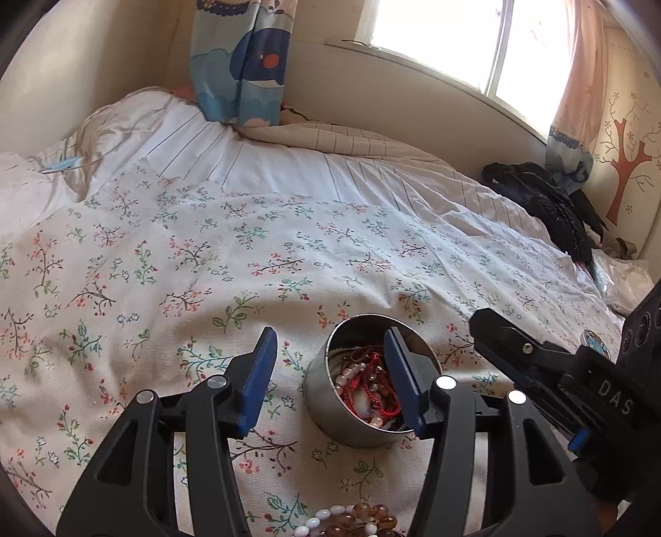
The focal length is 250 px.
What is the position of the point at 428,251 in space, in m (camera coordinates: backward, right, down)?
(-0.383, 0.159, -0.029)

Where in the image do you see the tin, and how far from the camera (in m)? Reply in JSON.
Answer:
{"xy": [330, 413], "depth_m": 0.146}

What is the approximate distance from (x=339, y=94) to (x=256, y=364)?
100.4 cm

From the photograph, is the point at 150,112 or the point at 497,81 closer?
the point at 150,112

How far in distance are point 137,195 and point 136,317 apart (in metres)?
0.281

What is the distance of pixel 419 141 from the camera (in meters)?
0.909

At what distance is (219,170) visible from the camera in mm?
489

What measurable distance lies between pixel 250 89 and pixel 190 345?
78.2cm

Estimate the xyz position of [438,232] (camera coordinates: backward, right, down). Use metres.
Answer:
(-0.487, 0.227, -0.076)

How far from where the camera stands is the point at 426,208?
55.9 centimetres

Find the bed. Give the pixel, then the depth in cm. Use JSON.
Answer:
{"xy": [165, 269], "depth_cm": 24.9}

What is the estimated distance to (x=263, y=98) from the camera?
0.660 m

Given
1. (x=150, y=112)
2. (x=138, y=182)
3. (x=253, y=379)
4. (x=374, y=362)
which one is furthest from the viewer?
(x=150, y=112)

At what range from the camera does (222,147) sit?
1.858 ft

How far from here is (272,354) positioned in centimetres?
11.1

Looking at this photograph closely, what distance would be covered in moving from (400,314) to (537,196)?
868 millimetres

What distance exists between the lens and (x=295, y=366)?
0.191 m

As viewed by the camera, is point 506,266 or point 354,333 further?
point 506,266

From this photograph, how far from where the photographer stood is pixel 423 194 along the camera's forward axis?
2.013ft
